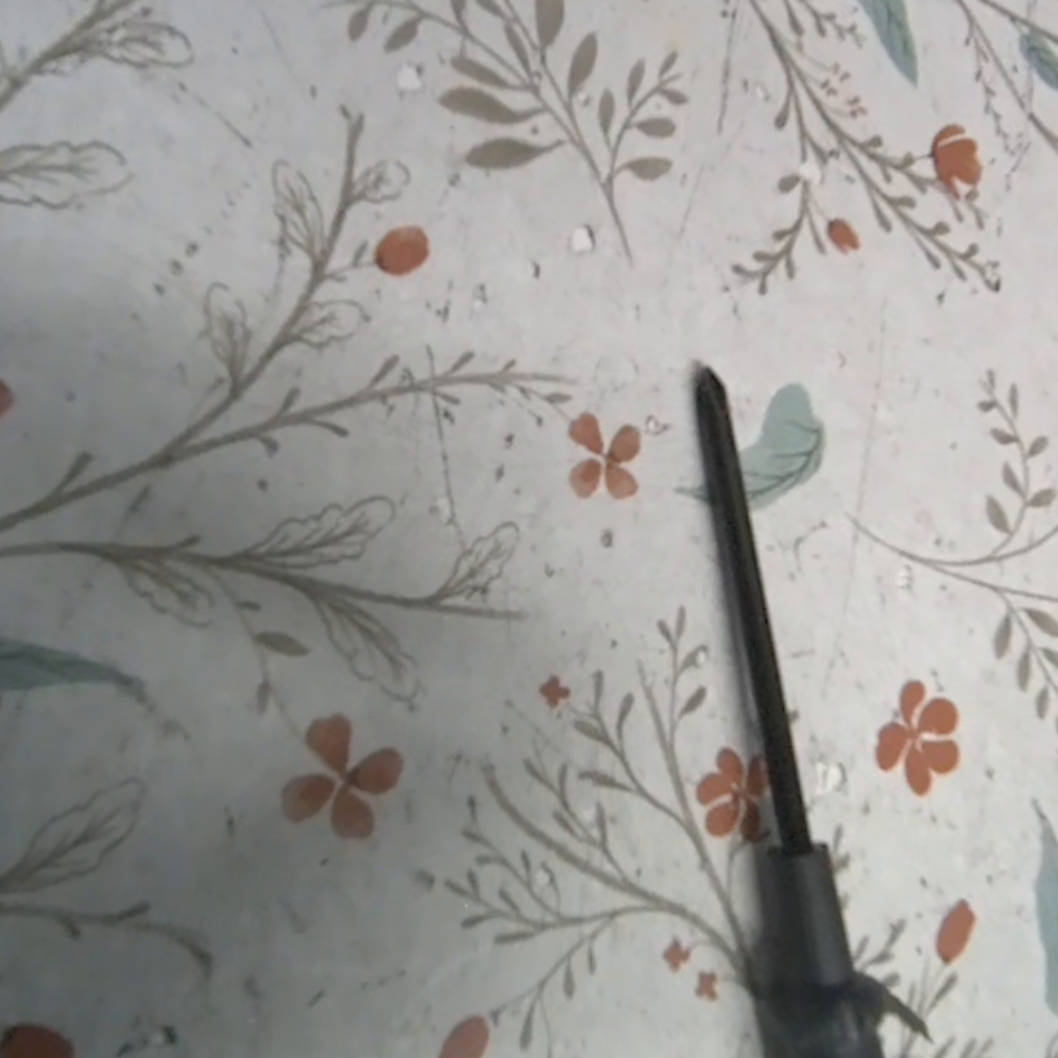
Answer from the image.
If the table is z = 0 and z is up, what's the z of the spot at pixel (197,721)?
About 0.0 cm.
